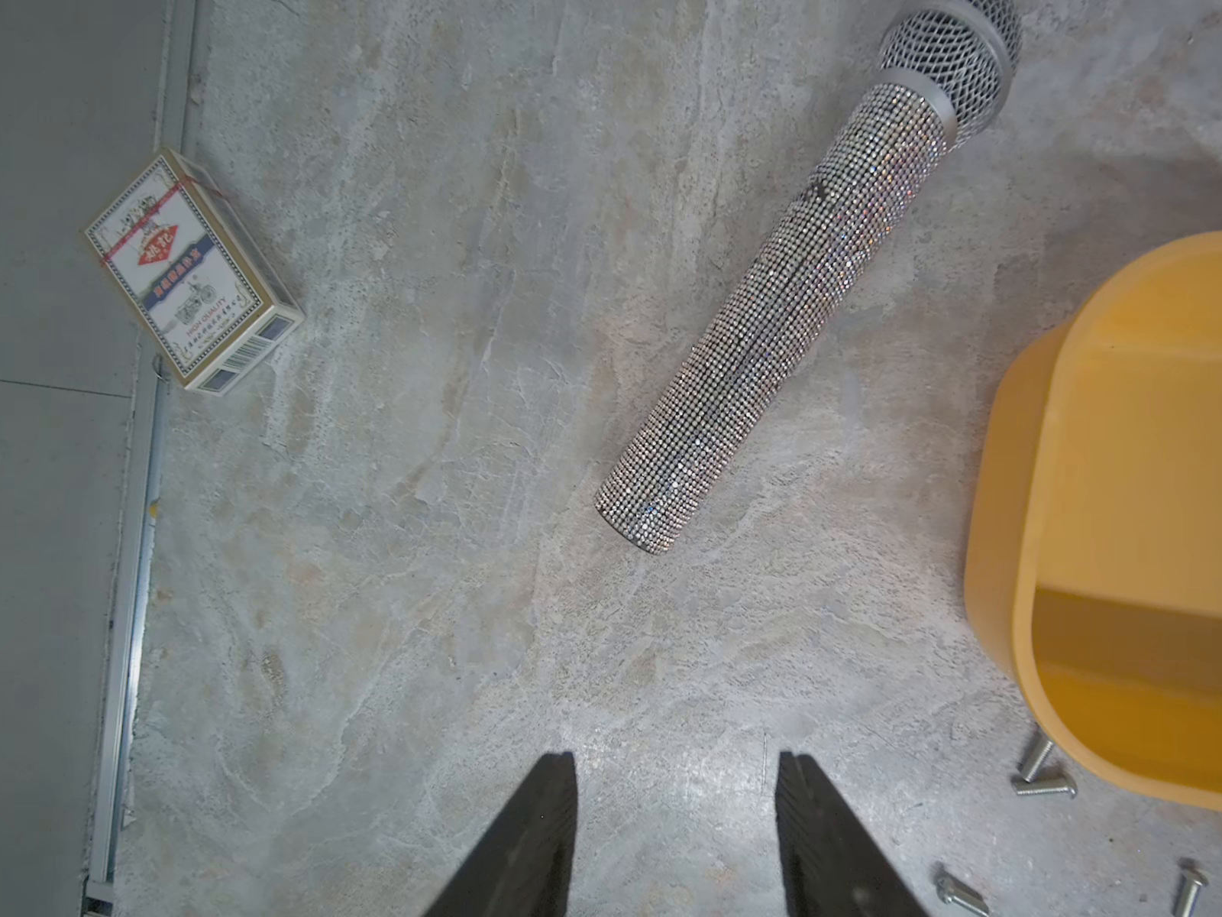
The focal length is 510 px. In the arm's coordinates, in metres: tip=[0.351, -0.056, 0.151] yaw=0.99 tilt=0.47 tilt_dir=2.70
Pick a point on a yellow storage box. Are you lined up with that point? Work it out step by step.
Yellow storage box: pixel (1200, 575)
Spot straight below the gripper: (701, 595)
Gap right in the image ≈ 0.206 m
Gap up in the image ≈ 0.013 m
Image right, in the arm's axes = (cos(yaw), sin(yaw)) = (cos(0.99), sin(0.99)) = (0.549, 0.836)
Image up, in the arm's axes = (-sin(yaw), cos(yaw)) = (-0.836, 0.549)
Move = gap right × image right + gap up × image up = 0.206 × (0.549, 0.836) + 0.013 × (-0.836, 0.549) = (0.102, 0.179) m
Goal = tip + move = (0.351, -0.056) + (0.102, 0.179) = (0.453, 0.123) m
Distance to move = √(0.102² + 0.179²) = 0.206 m
Lined up (within 0.02 m)? 0.206 ≥ 0.02, so no
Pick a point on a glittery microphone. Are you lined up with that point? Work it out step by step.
Glittery microphone: pixel (951, 49)
Spot straight below the gripper: (701, 595)
Gap right in the image ≈ 0.086 m
Gap up in the image ≈ 0.186 m
Image right, in the arm's axes = (cos(yaw), sin(yaw)) = (cos(0.99), sin(0.99)) = (0.549, 0.836)
Image up, in the arm's axes = (-sin(yaw), cos(yaw)) = (-0.836, 0.549)
Move = gap right × image right + gap up × image up = 0.086 × (0.549, 0.836) + 0.186 × (-0.836, 0.549) = (-0.108, 0.174) m
Goal = tip + move = (0.351, -0.056) + (-0.108, 0.174) = (0.243, 0.118) m
Distance to move = √((-0.108)² + 0.174²) = 0.205 m
Lined up (within 0.02 m)? 0.205 ≥ 0.02, so no
